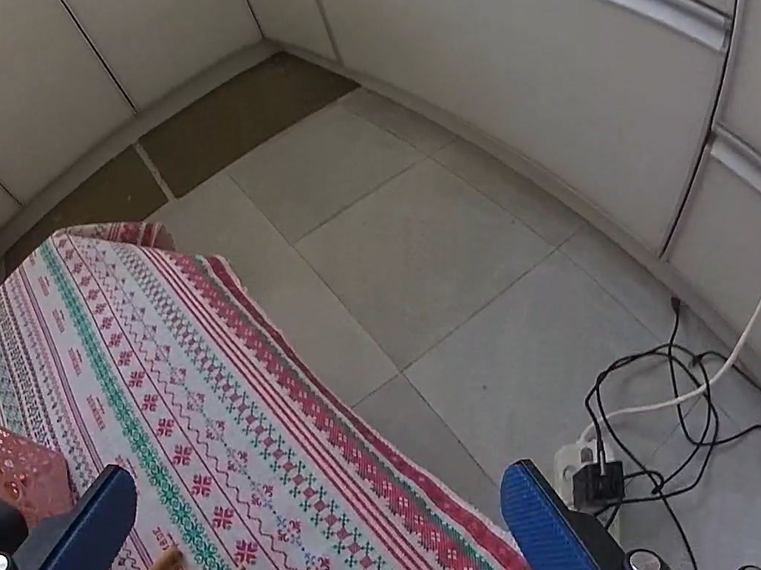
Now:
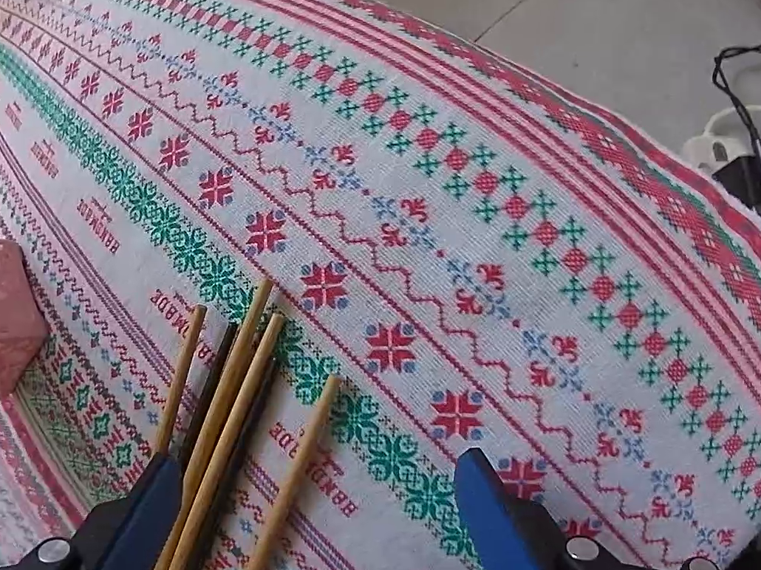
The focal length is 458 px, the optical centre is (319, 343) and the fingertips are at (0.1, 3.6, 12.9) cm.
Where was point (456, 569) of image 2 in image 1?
out of view
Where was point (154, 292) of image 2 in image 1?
[155, 528]
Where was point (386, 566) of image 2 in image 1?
out of view
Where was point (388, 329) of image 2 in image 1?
out of view
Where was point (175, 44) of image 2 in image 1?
[194, 383]
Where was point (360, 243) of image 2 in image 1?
[266, 536]
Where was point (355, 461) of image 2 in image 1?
out of view
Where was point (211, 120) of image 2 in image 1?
[206, 445]
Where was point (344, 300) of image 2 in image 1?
[254, 561]
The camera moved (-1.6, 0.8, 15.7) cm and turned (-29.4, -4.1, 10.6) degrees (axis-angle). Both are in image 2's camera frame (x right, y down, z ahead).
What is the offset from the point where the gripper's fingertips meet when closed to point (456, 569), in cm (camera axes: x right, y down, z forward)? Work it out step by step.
Match in image 1: out of view, so can't triangulate
Depth ≈ 13.4 cm
Right of the camera ≈ 4.6 cm
Down from the camera ≈ 7.5 cm
Offset = (right, down, depth) - fingertips = (4.6, 7.5, 13.4) - (0.1, 3.6, 12.9) = (4.5, 3.9, 0.5) cm
Between the fingers? no
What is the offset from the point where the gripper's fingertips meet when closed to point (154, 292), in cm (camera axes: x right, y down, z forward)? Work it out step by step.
Match in image 1: (155, 528)
Lens distortion: too large to triangulate
Depth ≈ 17.7 cm
Right of the camera ≈ -6.7 cm
Down from the camera ≈ -2.1 cm
Offset = (right, down, depth) - fingertips = (-6.7, -2.1, 17.7) - (0.1, 3.6, 12.9) = (-6.8, -5.7, 4.8) cm
Between the fingers? no
